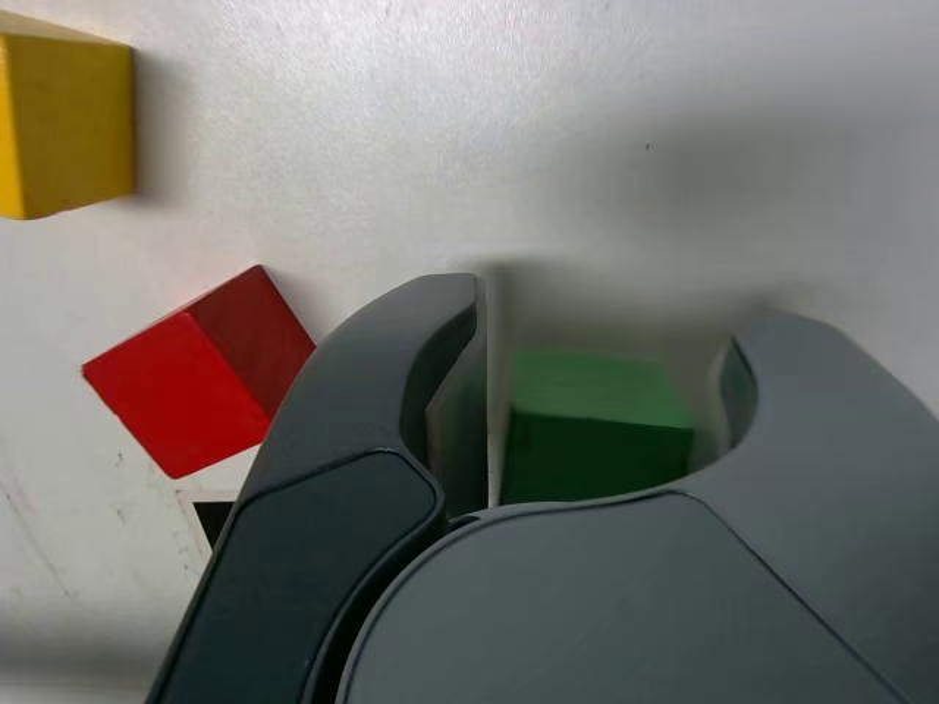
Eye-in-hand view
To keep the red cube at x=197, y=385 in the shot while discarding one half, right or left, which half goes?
right
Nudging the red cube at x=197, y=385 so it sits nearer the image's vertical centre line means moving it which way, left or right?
right
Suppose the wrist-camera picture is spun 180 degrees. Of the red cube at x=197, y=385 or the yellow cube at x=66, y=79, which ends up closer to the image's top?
the red cube
